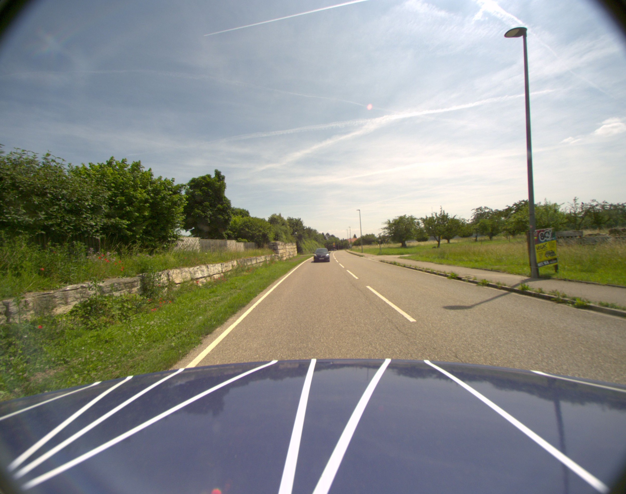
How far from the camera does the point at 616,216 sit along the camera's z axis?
33.9 m

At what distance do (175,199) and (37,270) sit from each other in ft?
17.3

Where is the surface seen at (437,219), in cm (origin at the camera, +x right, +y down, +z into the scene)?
(1830, -443, 3278)

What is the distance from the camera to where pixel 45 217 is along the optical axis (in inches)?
218

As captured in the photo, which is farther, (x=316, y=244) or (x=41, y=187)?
(x=316, y=244)

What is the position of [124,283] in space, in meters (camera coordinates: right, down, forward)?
(-5.25, 0.93, 6.08)

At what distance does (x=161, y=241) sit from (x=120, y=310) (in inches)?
213

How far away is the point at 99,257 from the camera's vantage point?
730 cm

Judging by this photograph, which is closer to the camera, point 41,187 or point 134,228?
point 41,187

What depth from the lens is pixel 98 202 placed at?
694cm

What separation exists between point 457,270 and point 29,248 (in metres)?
15.3

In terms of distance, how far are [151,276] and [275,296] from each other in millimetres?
3714

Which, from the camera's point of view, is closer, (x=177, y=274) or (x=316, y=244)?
(x=177, y=274)

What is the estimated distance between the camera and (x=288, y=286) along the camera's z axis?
9.69m

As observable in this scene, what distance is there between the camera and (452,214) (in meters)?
34.8

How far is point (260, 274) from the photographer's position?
13.6 meters

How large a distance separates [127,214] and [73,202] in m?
1.45

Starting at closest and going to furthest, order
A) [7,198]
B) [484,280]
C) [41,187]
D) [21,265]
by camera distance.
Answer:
[21,265]
[7,198]
[41,187]
[484,280]

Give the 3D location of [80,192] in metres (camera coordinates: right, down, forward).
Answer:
(-6.99, -1.72, 6.57)

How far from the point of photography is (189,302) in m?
7.04

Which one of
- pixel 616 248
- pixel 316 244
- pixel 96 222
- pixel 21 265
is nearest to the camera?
pixel 21 265

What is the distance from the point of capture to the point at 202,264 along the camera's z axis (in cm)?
1066

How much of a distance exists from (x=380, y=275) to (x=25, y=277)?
11.8 m
